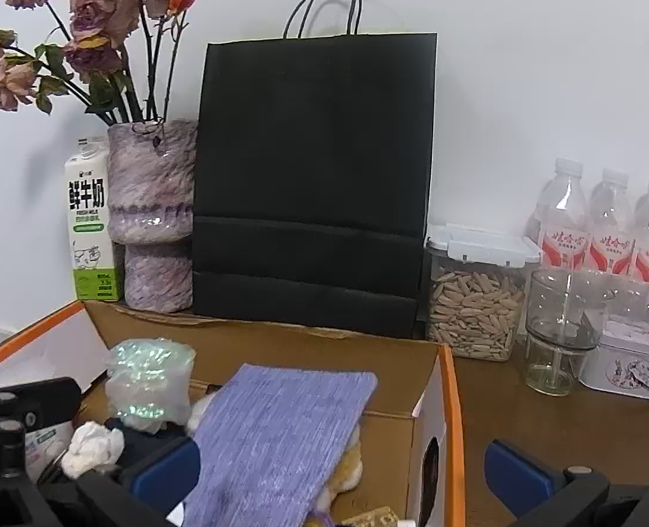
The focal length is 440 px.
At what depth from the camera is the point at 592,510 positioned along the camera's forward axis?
6.4cm

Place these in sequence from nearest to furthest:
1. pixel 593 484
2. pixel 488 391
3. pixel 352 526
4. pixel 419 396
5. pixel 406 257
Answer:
pixel 593 484, pixel 352 526, pixel 419 396, pixel 488 391, pixel 406 257

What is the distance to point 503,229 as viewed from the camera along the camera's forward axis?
1.649 ft

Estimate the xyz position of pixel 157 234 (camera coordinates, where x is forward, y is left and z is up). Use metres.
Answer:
(0.489, 0.195, 0.038)

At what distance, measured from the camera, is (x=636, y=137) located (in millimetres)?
423

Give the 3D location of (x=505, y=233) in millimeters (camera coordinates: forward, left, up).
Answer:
(502, -218, 42)

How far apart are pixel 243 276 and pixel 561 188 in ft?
1.21

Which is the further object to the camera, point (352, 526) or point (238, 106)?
point (238, 106)

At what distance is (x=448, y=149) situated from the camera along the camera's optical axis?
498mm

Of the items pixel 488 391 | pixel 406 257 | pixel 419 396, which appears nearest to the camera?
pixel 419 396

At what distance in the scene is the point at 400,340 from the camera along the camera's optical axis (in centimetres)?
31.3

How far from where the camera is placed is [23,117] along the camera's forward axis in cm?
65.7

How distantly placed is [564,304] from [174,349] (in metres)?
0.36

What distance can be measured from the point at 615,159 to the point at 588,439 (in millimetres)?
340

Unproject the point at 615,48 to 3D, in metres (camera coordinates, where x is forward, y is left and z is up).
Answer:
(0.403, -0.344, 0.284)

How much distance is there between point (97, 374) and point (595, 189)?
566mm

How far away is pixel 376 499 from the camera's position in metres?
0.24

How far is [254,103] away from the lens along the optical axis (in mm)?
437

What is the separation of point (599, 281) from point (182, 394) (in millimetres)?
429

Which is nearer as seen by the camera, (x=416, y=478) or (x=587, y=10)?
(x=416, y=478)

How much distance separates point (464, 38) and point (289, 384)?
441 millimetres

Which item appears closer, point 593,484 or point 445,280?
point 593,484

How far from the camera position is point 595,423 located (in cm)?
32.2
